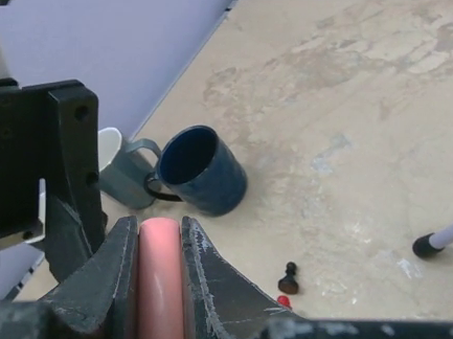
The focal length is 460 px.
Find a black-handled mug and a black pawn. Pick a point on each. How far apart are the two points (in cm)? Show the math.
Black-handled mug: at (220, 181), depth ≈ 53.9 cm
Black pawn: at (288, 286), depth ≈ 46.2 cm
Difference in the image plane ≈ 12.1 cm
Depth difference = 53.9 − 46.2 = 7.7 cm
Straight-line distance = √(difference in the image plane² + depth difference²) = √(12.1² + 7.7²) = 14.3 cm
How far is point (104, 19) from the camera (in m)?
0.763
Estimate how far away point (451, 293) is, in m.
0.388
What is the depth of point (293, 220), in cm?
51.7
